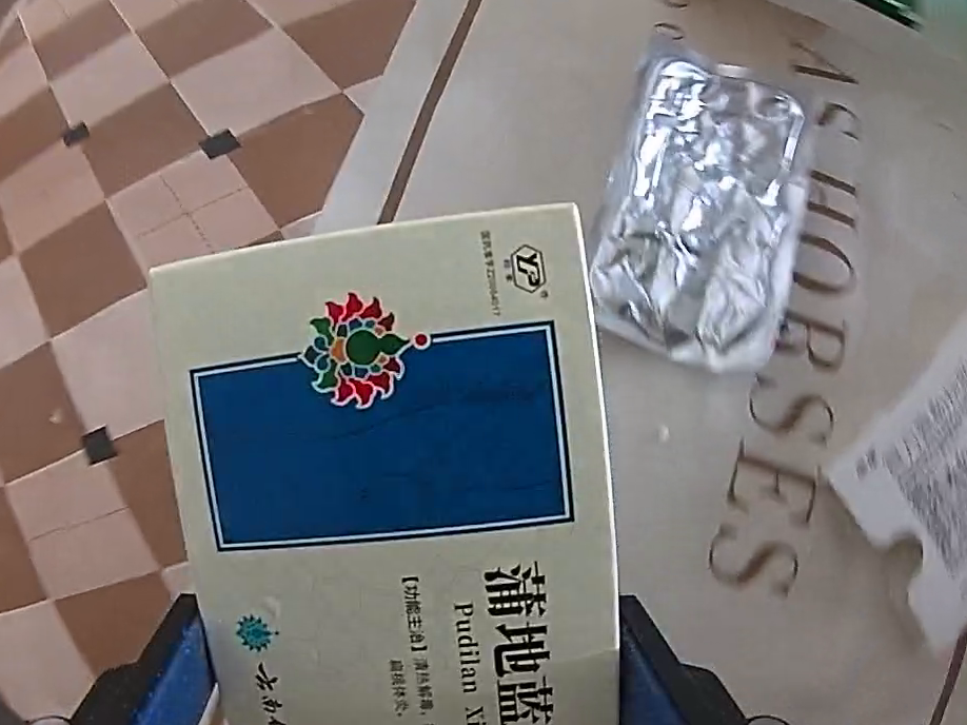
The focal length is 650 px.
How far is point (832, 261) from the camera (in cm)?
16.7
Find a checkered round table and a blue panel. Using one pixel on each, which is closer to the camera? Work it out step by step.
Checkered round table: pixel (106, 159), depth ~ 23.9 cm
Blue panel: pixel (401, 496), depth ~ 9.7 cm
Comparison: 9.7 < 23.9
Closer to the camera: blue panel
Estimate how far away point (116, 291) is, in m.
0.225
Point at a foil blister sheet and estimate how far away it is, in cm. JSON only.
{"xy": [707, 201], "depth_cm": 18.0}
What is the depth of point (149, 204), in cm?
22.8
